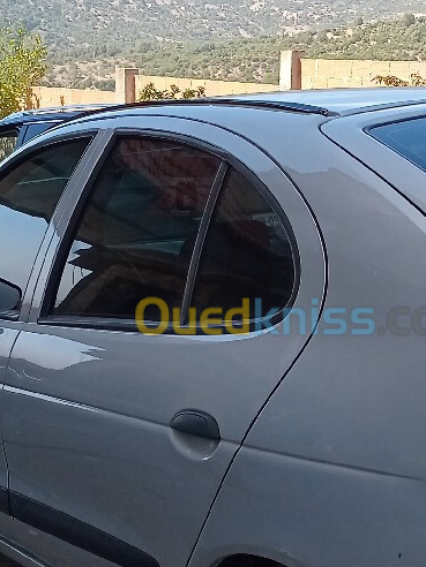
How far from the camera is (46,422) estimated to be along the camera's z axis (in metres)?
2.87

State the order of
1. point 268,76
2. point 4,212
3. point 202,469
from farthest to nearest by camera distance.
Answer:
point 268,76 > point 4,212 > point 202,469

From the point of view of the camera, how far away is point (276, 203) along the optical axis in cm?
231

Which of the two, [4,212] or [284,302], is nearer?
[284,302]

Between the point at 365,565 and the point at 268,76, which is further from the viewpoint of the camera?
the point at 268,76

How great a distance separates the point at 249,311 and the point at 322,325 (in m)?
0.24

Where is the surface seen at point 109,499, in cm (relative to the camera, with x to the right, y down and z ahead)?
(-25, 52, 266)

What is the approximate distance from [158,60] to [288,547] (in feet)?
218

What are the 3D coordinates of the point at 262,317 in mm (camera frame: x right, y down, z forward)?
(103, 70, 2266)

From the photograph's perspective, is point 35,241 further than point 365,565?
Yes

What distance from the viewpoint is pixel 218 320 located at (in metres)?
2.39

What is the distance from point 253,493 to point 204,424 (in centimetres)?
21

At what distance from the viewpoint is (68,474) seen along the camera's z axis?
2811 mm

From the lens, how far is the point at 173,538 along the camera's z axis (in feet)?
8.00

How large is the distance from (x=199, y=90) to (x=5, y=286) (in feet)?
103

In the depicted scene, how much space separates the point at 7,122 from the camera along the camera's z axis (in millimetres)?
7360

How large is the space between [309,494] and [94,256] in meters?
1.11

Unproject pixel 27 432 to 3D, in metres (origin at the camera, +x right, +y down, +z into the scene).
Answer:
(-0.49, 0.40, 2.97)

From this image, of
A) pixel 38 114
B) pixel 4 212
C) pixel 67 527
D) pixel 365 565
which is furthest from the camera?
pixel 38 114

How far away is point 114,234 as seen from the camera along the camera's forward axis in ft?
9.42

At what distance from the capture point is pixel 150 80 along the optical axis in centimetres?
4172

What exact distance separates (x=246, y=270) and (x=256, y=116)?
1.39 ft

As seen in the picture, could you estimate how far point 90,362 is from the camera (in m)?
2.71
